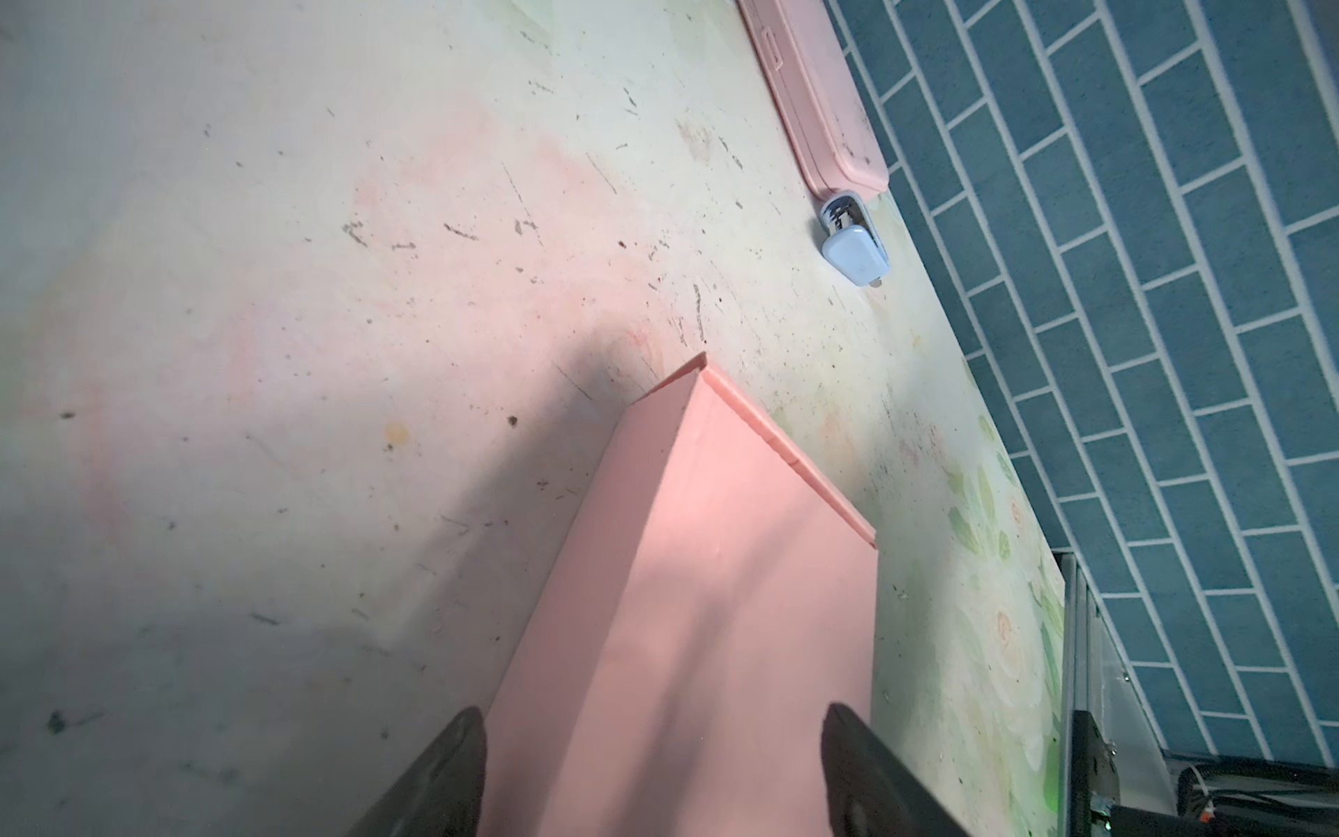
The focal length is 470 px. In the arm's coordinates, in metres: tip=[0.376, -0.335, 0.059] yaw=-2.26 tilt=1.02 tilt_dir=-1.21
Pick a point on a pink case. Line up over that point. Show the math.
Pink case: pixel (834, 144)
Where the gripper would land: (635, 727)
Offset right in the picture ≈ 0.174 m
Offset up in the picture ≈ 0.313 m
Picture right, in the arm's axes = (cos(yaw), sin(yaw)) = (cos(-2.26), sin(-2.26)) = (-0.636, -0.772)
Picture up, in the arm's axes = (-sin(yaw), cos(yaw)) = (0.772, -0.636)
Move = offset right · picture right + offset up · picture up = 0.174 · (-0.636, -0.772) + 0.313 · (0.772, -0.636) = (0.131, -0.333) m
Target = tip + move = (0.376, -0.335) + (0.131, -0.333) = (0.507, -0.668) m
Length of the move = √(0.131² + (-0.333)²) = 0.358 m
Lined up before the move (within 0.02 m)? 0.358 ≥ 0.02, so no
